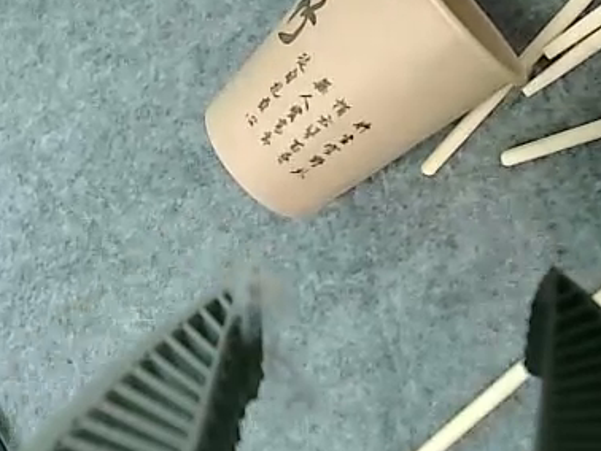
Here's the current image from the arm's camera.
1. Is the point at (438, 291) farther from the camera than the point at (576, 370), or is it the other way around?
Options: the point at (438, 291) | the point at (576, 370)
the point at (438, 291)
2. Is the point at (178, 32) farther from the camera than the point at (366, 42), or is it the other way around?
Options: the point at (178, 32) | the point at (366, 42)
the point at (178, 32)
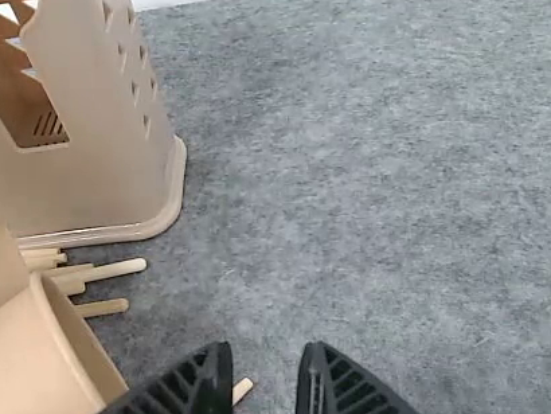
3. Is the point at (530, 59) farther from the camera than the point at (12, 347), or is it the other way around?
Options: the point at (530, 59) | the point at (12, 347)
the point at (530, 59)
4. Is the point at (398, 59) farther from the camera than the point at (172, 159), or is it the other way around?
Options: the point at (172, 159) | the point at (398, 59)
the point at (398, 59)
